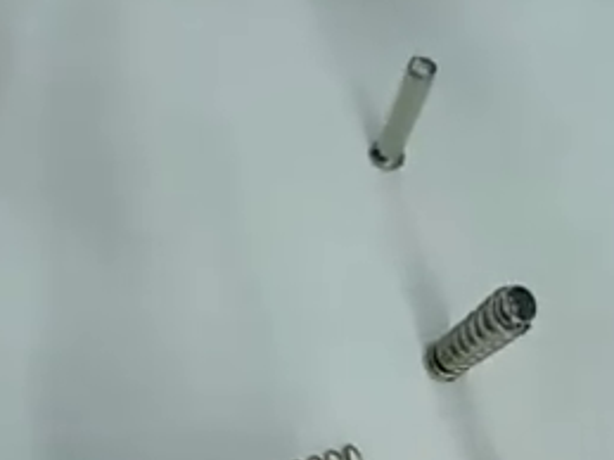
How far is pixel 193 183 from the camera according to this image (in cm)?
20.8

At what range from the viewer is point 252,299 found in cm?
18.5

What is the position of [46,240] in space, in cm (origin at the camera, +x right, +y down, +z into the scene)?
(-10.5, 0.3, 18.4)

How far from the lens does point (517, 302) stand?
0.14 m

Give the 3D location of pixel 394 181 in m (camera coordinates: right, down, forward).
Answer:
(0.040, -0.022, 0.226)

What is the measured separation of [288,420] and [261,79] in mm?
167

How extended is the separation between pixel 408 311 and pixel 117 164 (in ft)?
0.45

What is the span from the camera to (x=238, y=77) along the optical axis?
0.813 feet

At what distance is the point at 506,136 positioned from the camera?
10.13 inches

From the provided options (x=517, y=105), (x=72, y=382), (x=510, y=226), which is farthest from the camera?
(x=517, y=105)

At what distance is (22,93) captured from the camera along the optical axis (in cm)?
22.6

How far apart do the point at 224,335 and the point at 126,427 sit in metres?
0.05

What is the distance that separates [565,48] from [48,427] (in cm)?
39.8

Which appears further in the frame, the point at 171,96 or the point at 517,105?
the point at 517,105

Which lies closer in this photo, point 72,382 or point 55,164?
point 72,382

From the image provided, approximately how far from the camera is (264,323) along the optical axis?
181mm

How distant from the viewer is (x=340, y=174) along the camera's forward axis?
22.3 cm

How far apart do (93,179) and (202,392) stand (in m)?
0.10

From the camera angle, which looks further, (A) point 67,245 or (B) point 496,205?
(B) point 496,205

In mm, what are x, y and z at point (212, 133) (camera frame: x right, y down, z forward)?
(-42, -45, 225)

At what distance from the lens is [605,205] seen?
247 mm

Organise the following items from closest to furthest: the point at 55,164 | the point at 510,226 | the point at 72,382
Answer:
the point at 72,382 < the point at 55,164 < the point at 510,226

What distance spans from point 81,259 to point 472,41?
269 mm
